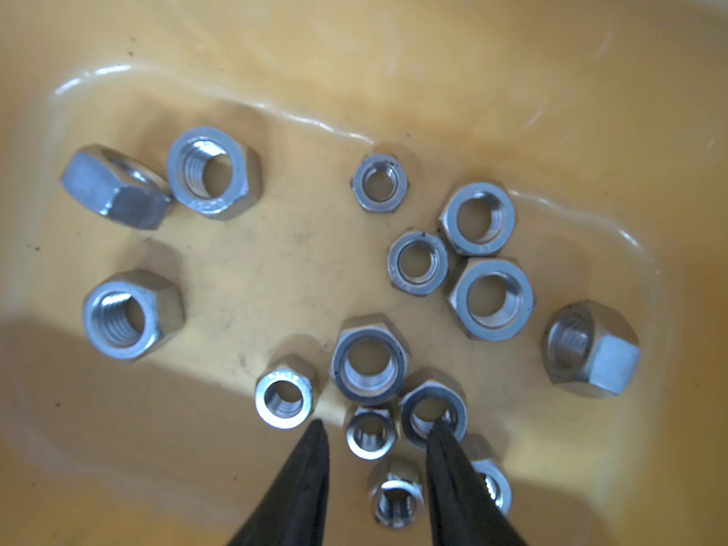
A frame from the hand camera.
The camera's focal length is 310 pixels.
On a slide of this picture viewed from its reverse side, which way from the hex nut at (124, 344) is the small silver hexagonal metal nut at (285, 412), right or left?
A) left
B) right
A)
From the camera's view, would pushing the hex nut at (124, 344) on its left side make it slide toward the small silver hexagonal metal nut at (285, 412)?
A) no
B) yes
B)
